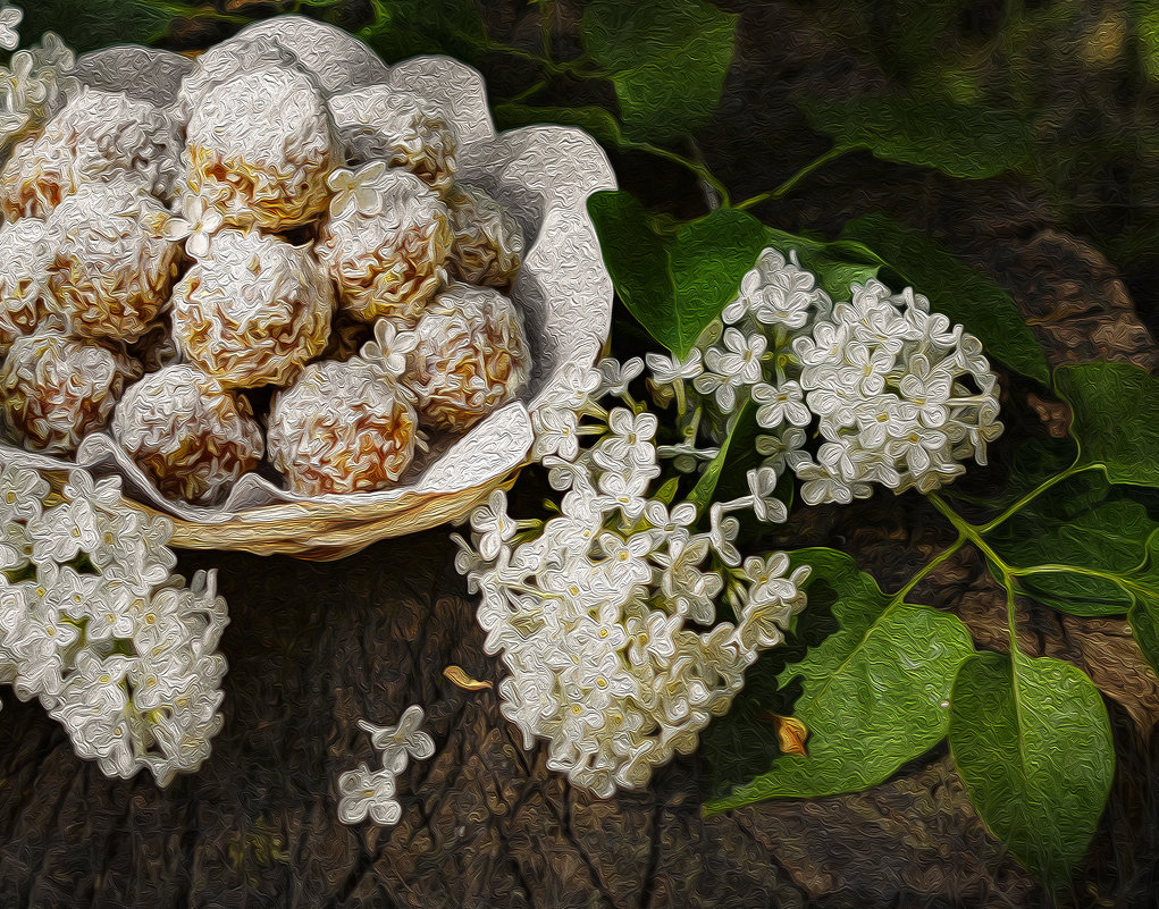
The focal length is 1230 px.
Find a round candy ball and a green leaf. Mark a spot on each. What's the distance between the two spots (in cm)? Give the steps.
Round candy ball: pixel (261, 150), depth ≈ 27.8 cm
Green leaf: pixel (864, 688), depth ≈ 29.7 cm
Difference in the image plane ≈ 18.8 cm
Depth difference = 29.7 - 27.8 = 1.9 cm
Distance = √(difference in the image plane² + depth difference²) = √(18.8² + 1.9²) = 18.9 cm
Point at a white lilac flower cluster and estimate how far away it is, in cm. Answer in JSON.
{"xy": [619, 600], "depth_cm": 27.6}
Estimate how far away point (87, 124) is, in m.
0.297
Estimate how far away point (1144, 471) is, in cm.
30.5
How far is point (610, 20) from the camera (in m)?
0.326
